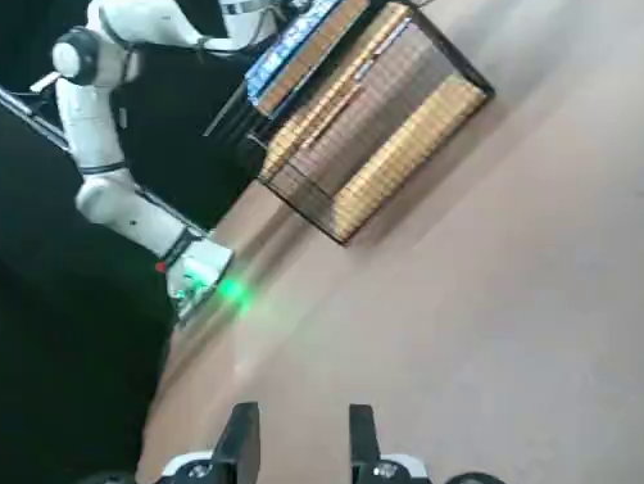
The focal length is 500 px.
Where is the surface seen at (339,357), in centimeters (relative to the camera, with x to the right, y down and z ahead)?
(1.9, 12.6, 53.8)

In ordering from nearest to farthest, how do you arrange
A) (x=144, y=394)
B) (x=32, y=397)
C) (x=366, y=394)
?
(x=366, y=394), (x=32, y=397), (x=144, y=394)

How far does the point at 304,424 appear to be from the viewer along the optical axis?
511 mm

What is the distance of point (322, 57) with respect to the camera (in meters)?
0.657

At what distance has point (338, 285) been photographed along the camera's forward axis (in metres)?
0.659

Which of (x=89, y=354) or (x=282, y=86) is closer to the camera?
(x=282, y=86)

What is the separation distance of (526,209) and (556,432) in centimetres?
20.9

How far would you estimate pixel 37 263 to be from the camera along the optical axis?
1.184m

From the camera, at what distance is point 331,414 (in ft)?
1.577

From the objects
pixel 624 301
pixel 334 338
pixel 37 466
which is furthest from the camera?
pixel 37 466

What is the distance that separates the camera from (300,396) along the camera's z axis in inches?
21.81

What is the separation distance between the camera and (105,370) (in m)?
1.052

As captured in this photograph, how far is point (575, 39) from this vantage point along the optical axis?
1.813ft

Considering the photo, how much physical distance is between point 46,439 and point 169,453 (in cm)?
24.0

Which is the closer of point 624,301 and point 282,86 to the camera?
point 624,301

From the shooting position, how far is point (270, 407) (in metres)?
0.598

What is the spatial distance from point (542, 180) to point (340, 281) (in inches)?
11.78

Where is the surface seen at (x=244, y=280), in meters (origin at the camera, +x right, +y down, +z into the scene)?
(-0.168, 0.084, 1.082)

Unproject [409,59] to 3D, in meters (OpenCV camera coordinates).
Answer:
(0.135, -0.281, 0.766)

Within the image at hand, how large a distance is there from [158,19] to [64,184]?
709 mm

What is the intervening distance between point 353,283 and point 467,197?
18.2 cm

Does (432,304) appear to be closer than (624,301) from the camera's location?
No

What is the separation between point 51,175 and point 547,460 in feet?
5.128
